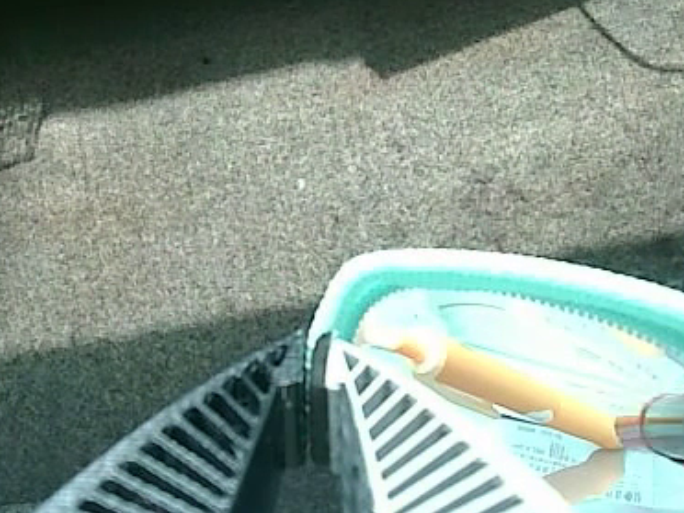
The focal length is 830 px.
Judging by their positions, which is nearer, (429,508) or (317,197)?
(429,508)

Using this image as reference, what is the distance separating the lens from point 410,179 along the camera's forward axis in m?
0.26

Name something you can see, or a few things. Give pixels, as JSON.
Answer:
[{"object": "orange pencil", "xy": [506, 385]}]

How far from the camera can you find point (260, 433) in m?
0.12

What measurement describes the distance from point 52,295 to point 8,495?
6.1 centimetres

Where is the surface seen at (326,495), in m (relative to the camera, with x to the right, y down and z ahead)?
(-0.005, 0.071, 0.252)

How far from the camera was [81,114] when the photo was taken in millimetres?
262

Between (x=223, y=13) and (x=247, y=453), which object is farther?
(x=223, y=13)

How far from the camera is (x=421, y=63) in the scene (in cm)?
25.5

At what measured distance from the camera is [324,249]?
26.1 cm

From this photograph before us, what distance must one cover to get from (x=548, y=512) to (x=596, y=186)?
6.91 inches

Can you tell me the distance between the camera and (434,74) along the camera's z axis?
10.04 inches

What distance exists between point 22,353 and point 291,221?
9.2 centimetres

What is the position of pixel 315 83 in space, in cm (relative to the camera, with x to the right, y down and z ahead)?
(-0.8, -5.3, 25.7)

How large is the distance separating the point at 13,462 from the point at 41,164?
0.299 ft

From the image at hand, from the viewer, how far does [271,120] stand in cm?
25.9

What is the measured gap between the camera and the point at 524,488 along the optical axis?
4.02 inches

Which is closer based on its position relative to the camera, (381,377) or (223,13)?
(381,377)
